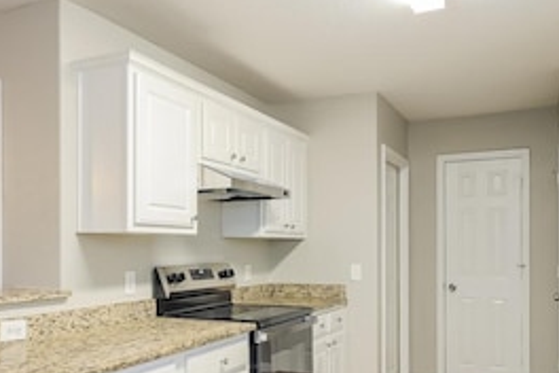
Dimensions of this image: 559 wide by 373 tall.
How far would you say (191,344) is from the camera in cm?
230

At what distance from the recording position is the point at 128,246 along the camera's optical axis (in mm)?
2993

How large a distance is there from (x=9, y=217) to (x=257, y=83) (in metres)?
2.01

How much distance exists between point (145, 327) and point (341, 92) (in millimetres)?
2405

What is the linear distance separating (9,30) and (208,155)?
1170 millimetres

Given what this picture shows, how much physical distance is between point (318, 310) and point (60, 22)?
237cm

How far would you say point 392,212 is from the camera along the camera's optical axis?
16.0 feet

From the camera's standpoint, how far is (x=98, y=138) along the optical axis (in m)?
2.64

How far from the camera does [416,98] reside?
452cm

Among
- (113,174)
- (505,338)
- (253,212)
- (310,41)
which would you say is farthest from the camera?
(505,338)

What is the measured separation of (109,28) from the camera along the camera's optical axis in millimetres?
2930

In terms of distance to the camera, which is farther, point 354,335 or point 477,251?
point 477,251

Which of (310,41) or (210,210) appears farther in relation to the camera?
(210,210)

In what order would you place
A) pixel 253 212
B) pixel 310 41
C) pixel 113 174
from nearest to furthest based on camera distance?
pixel 113 174 → pixel 310 41 → pixel 253 212

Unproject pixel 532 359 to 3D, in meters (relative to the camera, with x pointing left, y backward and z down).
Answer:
(-2.14, -4.69, 1.49)

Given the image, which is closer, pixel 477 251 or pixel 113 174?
pixel 113 174

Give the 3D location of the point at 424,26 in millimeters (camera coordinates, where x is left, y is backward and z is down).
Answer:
(-763, -3094, -830)

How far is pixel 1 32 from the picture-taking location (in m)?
2.83

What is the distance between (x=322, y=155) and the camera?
441 cm

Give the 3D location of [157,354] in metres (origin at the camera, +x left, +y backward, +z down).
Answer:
(0.47, -2.08, 0.66)

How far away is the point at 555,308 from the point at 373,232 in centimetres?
178

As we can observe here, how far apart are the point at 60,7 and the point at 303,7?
3.79 ft

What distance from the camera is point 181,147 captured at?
2908mm
